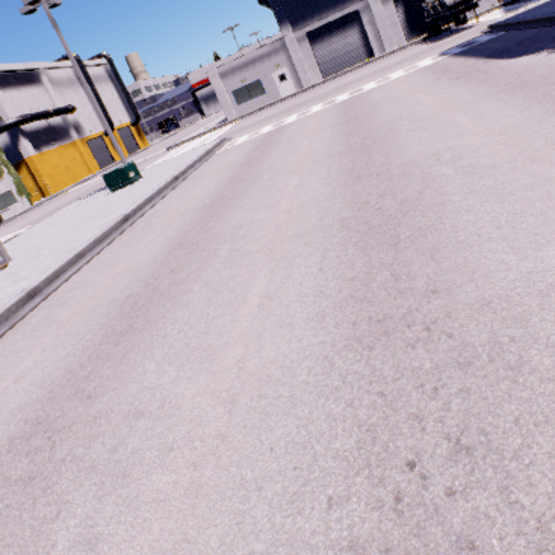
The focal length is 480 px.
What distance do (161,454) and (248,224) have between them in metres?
5.55

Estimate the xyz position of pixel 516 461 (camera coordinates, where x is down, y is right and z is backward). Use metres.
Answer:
(0.93, 1.24, -2.70)

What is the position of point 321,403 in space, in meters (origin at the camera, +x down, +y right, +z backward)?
(0.89, 0.32, -3.75)

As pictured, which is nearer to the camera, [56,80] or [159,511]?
[159,511]

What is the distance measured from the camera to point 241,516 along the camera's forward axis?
10.4ft

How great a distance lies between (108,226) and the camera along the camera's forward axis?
14.2m

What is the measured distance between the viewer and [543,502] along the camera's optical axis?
8.09ft

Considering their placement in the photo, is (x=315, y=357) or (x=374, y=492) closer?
(x=374, y=492)

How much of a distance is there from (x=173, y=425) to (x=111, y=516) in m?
0.82

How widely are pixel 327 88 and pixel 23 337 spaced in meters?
30.0

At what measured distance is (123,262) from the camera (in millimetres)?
10491

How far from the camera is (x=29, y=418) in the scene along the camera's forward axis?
5.59 metres

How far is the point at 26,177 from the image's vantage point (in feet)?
182

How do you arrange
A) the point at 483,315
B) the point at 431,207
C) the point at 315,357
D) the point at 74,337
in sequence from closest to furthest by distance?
the point at 483,315 → the point at 315,357 → the point at 431,207 → the point at 74,337

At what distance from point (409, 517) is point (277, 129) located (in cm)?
2117

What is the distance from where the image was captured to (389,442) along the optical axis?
3165 millimetres

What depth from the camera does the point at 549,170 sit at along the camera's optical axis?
5.65m

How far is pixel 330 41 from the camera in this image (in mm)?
41553

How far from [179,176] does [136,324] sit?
14029mm

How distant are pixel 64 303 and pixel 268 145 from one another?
10.9 m

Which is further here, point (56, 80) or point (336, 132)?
point (56, 80)

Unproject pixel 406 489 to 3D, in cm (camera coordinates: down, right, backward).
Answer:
(112, 70, -284)

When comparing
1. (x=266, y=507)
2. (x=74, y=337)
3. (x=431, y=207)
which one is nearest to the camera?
(x=266, y=507)
